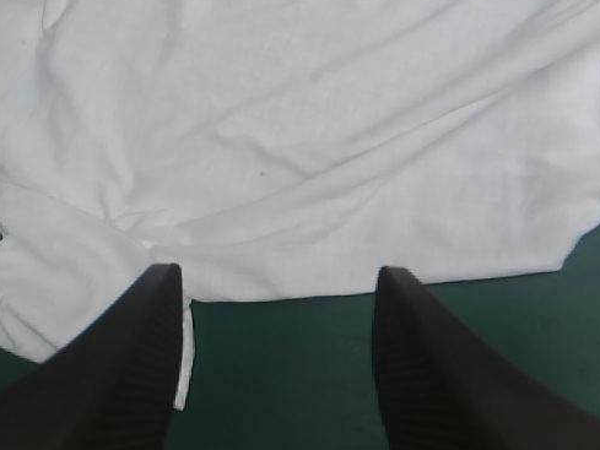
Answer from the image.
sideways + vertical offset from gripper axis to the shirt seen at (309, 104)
2.0 centimetres to the right and 2.5 centimetres down
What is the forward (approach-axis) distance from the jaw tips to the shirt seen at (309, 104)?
about 22.8 centimetres
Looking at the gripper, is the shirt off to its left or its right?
right
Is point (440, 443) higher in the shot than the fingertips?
no
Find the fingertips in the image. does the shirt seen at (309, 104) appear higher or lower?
higher
